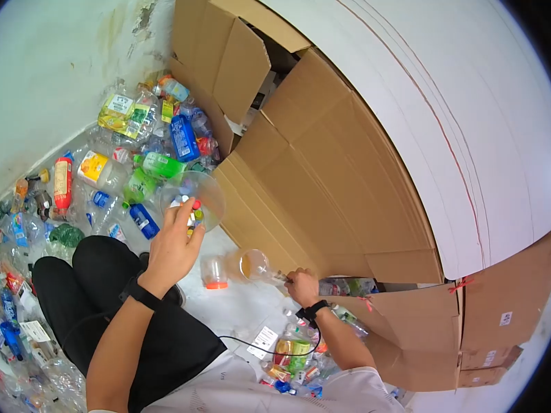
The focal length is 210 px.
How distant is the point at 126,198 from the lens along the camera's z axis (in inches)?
25.37

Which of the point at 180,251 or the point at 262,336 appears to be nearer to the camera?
the point at 180,251

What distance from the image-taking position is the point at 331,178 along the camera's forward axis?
0.567 m

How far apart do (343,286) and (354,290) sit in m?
0.085

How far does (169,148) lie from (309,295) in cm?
73.2

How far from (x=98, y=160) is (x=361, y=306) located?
1.412 meters

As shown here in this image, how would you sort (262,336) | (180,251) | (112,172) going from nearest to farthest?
(180,251) → (112,172) → (262,336)

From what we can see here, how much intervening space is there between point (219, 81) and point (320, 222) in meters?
0.563

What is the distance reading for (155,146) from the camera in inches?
26.93

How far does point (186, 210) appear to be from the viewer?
13.27 inches

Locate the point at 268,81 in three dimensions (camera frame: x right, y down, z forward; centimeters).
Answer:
(-1.4, -41.5, 61.2)

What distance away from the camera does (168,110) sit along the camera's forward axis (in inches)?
27.58

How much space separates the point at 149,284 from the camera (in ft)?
0.860

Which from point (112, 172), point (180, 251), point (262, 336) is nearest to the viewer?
point (180, 251)

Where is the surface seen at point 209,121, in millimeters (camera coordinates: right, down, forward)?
(-252, -334, 751)

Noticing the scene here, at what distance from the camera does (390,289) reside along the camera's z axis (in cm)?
70.2

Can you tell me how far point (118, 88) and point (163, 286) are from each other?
800 mm

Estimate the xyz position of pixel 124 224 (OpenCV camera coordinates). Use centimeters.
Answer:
(-60.6, 7.0, 69.4)

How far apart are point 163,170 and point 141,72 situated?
17.15 inches

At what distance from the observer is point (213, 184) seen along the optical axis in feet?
2.690

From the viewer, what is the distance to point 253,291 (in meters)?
0.864
